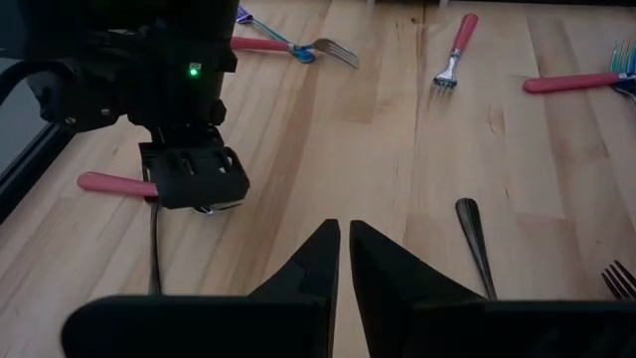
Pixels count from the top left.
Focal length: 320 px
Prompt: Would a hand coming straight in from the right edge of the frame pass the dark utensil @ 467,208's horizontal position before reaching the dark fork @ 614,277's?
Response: no

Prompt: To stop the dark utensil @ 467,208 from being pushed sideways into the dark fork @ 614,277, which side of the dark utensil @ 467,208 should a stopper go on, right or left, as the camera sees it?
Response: right

